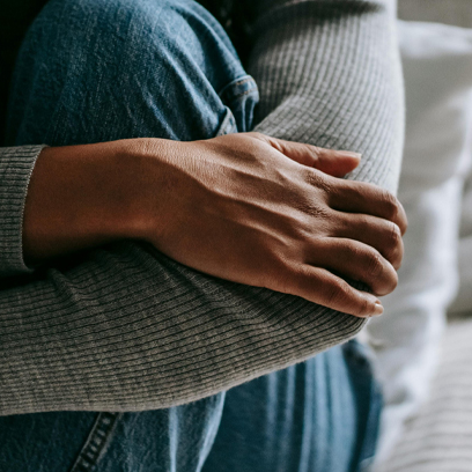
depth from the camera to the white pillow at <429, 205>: 1.046 metres
